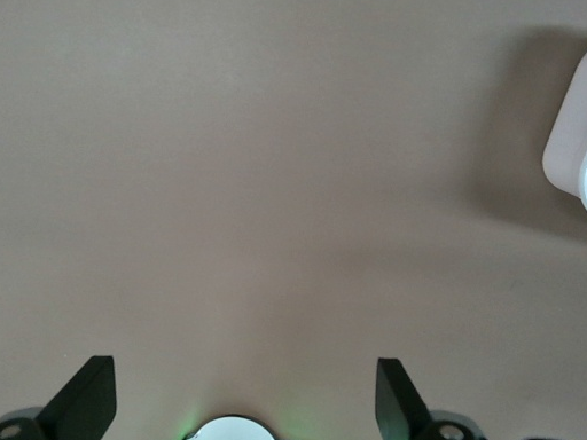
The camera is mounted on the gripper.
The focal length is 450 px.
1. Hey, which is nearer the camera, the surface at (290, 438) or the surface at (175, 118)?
The surface at (175, 118) is closer.
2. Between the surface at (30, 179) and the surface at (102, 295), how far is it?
About 197 millimeters apart.
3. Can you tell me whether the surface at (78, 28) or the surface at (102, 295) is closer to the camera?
The nearer one is the surface at (78, 28).
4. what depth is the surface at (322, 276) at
I'd estimate 646 millimeters.
